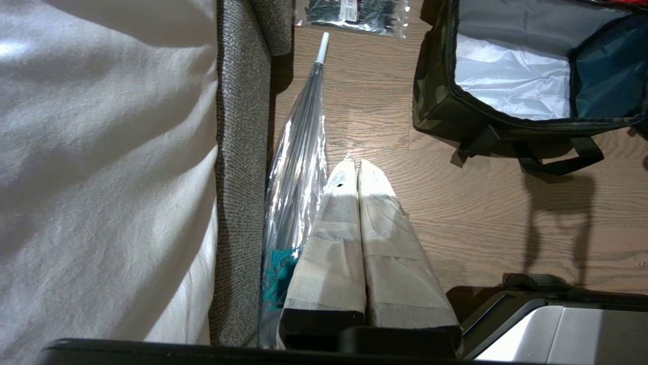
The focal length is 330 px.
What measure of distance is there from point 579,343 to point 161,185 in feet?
1.509

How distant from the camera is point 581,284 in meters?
0.622

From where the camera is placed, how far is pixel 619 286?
24.27 inches

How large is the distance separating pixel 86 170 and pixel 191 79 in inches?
4.68

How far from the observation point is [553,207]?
0.628m

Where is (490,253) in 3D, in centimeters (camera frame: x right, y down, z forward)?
(32.4, 13.2, 62.9)

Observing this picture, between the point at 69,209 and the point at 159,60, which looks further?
the point at 159,60

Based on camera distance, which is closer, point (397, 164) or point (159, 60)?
point (159, 60)

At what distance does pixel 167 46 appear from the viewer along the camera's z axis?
0.219 metres

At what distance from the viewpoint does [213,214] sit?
0.296 metres

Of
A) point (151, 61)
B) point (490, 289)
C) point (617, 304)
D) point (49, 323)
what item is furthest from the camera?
point (490, 289)

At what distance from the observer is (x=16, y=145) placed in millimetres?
122

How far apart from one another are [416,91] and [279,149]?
0.977ft

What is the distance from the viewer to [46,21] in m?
0.133

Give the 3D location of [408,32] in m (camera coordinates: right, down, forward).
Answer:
(0.177, -0.316, 0.673)

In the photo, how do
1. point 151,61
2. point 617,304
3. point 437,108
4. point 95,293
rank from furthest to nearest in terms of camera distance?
point 437,108, point 617,304, point 151,61, point 95,293

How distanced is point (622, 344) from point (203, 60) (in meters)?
0.529

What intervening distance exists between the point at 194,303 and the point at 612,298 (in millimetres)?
466

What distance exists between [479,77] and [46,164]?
710 millimetres

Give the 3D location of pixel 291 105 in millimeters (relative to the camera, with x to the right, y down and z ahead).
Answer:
(-65, -163, 671)

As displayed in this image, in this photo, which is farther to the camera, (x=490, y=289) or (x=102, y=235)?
(x=490, y=289)

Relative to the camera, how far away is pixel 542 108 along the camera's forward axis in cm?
65.3

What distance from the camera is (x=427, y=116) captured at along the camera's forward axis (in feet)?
1.955
